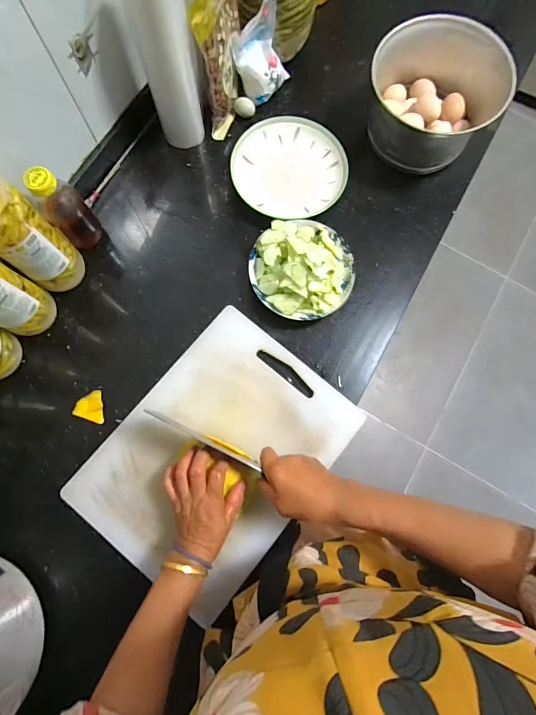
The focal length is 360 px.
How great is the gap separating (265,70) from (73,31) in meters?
0.303

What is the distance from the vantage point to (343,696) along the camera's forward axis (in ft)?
0.613

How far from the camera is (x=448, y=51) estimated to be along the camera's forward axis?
0.621 meters

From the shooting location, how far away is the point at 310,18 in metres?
0.649

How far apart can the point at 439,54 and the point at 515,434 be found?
1.320 meters

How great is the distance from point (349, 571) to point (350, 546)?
0.047 metres

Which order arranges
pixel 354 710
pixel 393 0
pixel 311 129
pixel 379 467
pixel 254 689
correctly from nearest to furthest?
pixel 354 710
pixel 254 689
pixel 311 129
pixel 393 0
pixel 379 467

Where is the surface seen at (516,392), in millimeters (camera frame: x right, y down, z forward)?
(963, 135, 1401)

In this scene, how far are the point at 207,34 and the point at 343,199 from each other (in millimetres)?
318

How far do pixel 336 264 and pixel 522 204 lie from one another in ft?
4.616

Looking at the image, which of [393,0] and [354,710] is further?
[393,0]

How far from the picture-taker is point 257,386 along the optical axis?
0.574m

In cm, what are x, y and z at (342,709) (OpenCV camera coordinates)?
(3.7, 17.6, 18.1)

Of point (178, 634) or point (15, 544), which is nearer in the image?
point (178, 634)

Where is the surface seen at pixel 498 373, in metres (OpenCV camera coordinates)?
(0.904, 0.061, 1.423)

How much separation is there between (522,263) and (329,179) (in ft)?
3.834

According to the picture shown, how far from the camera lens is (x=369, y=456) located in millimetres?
1254

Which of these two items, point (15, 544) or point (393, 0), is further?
point (393, 0)

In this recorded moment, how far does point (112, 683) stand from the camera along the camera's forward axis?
332 millimetres

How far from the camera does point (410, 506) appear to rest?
0.369 meters

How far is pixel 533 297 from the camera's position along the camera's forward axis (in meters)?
1.390

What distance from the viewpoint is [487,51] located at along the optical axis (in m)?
0.579

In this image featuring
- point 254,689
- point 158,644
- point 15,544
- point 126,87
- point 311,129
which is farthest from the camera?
point 311,129
